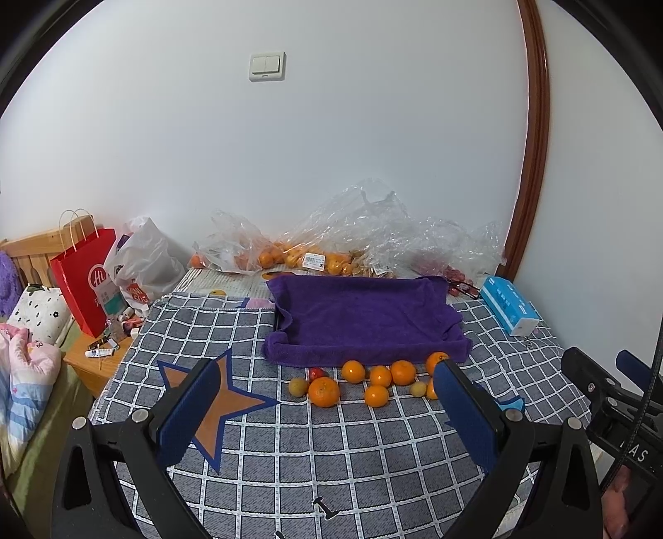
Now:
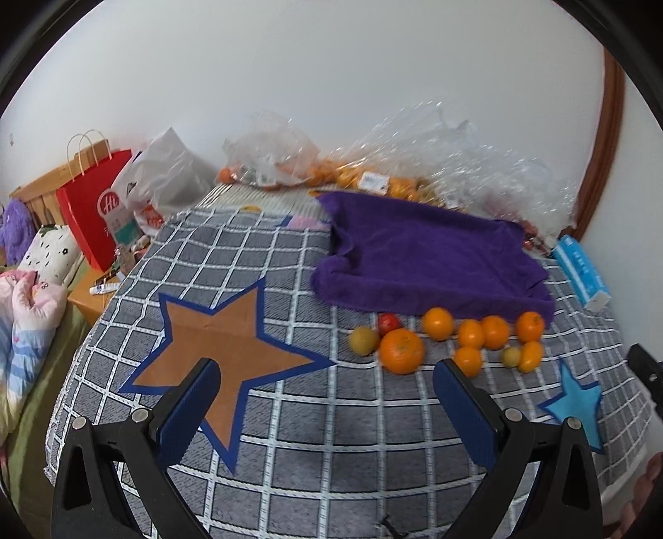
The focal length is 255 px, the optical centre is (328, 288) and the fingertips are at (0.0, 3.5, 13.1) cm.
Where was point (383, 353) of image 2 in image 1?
[310, 394]
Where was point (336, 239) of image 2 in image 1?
[280, 317]
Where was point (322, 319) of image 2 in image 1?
[271, 375]
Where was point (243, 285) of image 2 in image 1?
[216, 353]
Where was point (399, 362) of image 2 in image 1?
[320, 399]
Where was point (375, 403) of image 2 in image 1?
[306, 425]
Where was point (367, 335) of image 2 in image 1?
[300, 384]
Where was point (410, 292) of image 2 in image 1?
[330, 353]
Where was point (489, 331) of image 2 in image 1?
[396, 373]
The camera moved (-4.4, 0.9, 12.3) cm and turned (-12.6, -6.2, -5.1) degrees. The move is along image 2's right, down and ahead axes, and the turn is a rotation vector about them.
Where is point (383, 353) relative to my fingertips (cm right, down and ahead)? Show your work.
In image 1: (310, 394)
Lens distortion: too large to triangulate
Estimated depth: about 21.2 cm
Right of the camera: about 4.8 cm
Down from the camera: about 5.6 cm
From the fingertips = (right, down, depth) - fingertips = (4.8, 5.6, 21.2) - (0.0, 3.5, 13.1) = (4.8, 2.1, 8.1) cm
Would the fingertips close on that exact spot? no
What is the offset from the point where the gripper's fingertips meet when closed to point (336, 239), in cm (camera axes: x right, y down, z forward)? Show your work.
In image 1: (280, 317)
Lens distortion: small
Without the rotation = (280, 317) rotated by (12.6, 6.2, 5.1) degrees = (308, 258)
Disparity in x = 308 - 336 = -28 px
Pixels from centre = 308 - 328 = -20 px
Depth = (focal length * move right - pixels from centre * move ahead) / disparity = (255 * (-4.4) - (-20) * 12.3) / (-28) = (-1122 - (-246)) / (-28) = -876 / (-28) = 31.3 cm
Right of the camera: about 1.1 cm
Down from the camera: about -6.1 cm
From the fingertips = (right, down, depth) - fingertips = (1.1, -6.1, 31.3) - (0.0, 3.5, 13.1) = (1.1, -9.6, 18.2) cm
Would the fingertips close on that exact spot? no
